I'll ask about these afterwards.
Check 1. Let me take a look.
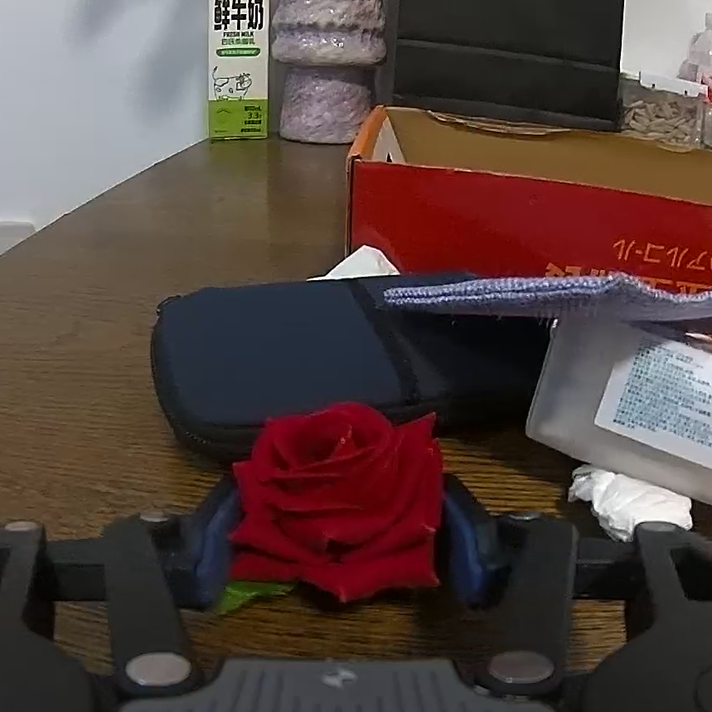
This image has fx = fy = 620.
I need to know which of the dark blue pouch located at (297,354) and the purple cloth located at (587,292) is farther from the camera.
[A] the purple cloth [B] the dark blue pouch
B
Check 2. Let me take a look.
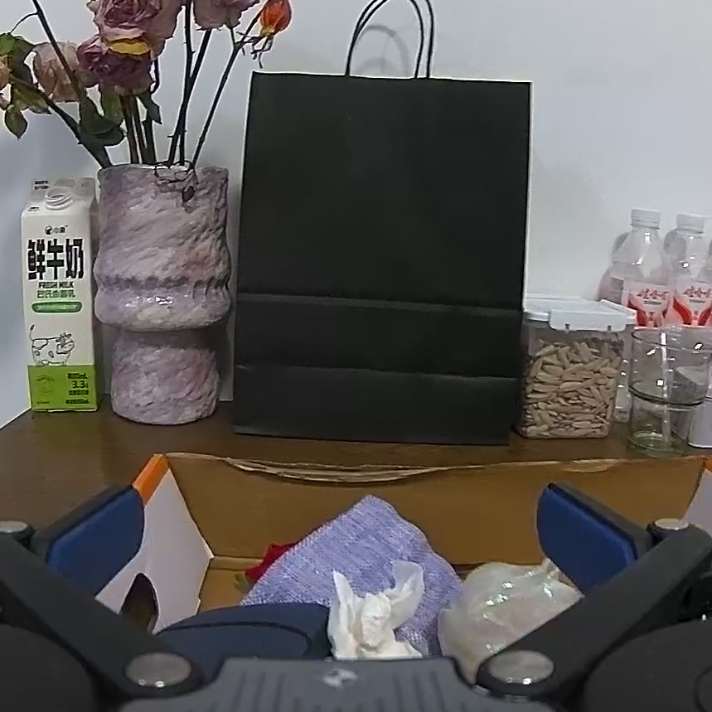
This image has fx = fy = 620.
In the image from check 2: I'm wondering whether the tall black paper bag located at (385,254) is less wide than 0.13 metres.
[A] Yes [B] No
B
